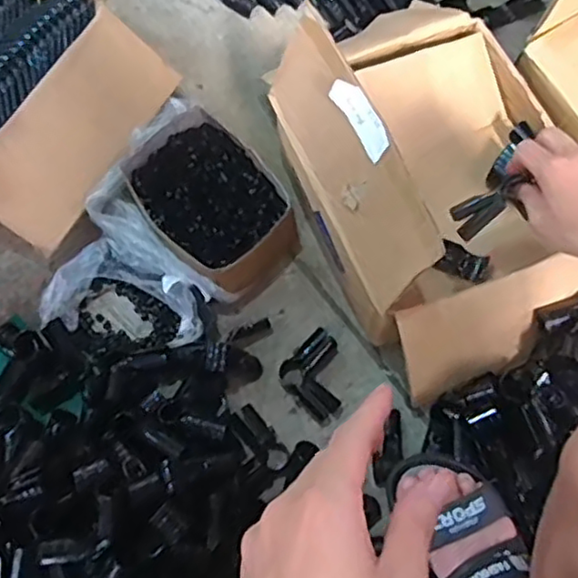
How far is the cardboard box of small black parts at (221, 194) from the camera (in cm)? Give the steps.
Opposite edges: (154, 132), (272, 281)
Actual span ≈ 24.4 cm
Apparent span = √((272 - 154)² + (281 - 132)²) = 190 px
Focal length ≈ 660 px
Distance from the camera = focal length · actual span / apparent span = 660 · 24.4 / 190 = 84.8 cm
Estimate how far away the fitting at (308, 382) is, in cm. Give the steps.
Opposite edges: (319, 326), (319, 424)
Actual span ≈ 11.7 cm
Apparent span = 424 - 326 = 98 px
Distance from the camera = focal length · actual span / apparent span = 660 · 11.7 / 98 = 78.8 cm
